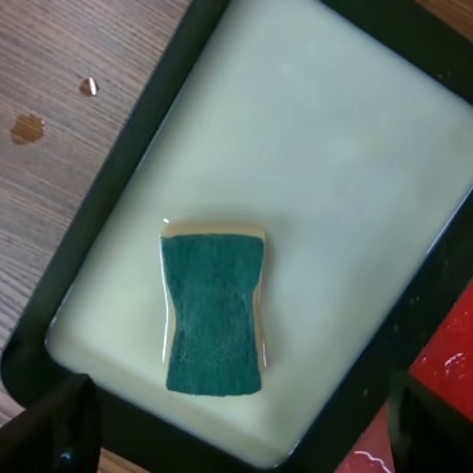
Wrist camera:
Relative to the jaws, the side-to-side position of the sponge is 16 mm to the left.
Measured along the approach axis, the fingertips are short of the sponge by 127 mm.
